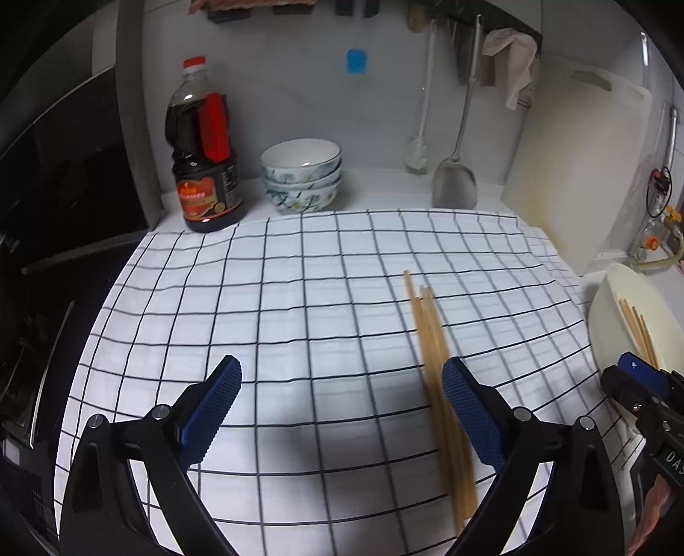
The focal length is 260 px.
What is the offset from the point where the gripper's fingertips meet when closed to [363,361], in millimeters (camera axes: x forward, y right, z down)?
(87, 18, 30)

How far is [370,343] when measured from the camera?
0.758 ft

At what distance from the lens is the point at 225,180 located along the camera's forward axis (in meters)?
0.309

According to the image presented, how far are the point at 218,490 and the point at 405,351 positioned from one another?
194 mm

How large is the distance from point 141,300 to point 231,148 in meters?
0.230

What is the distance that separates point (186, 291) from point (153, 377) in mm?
107

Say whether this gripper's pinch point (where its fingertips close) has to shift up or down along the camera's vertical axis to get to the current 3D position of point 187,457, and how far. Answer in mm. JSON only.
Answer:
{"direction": "down", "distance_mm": 18}

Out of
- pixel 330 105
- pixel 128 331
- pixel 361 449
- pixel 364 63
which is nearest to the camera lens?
pixel 361 449

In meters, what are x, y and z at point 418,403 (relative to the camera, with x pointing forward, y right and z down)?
(0.190, 0.061, 0.095)

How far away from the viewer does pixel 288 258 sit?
30.3 cm

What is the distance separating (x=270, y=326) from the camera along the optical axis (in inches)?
9.32

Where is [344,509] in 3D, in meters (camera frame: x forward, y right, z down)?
(0.128, 0.001, 0.148)

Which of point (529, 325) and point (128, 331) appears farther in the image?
point (529, 325)

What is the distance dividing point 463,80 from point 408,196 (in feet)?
0.804

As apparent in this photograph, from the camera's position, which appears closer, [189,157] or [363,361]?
[363,361]

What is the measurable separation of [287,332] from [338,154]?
0.237m

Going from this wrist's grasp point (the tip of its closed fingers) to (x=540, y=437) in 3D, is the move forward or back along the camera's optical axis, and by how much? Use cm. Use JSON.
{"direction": "back", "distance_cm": 8.1}

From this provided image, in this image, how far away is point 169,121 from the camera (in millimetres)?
228

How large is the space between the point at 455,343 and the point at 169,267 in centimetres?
34.4

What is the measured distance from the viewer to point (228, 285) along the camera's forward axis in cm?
26.9

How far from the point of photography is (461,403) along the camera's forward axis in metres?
0.088

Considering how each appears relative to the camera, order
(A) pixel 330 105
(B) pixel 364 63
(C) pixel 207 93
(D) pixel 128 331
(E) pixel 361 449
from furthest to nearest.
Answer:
(A) pixel 330 105, (B) pixel 364 63, (C) pixel 207 93, (D) pixel 128 331, (E) pixel 361 449

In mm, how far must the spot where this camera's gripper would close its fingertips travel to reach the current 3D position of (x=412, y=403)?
102

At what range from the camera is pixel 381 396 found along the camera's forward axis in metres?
0.195

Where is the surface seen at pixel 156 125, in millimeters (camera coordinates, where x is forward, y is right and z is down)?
(288, -307, -265)

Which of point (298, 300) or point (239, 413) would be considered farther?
point (298, 300)

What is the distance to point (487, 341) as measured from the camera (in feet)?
0.774
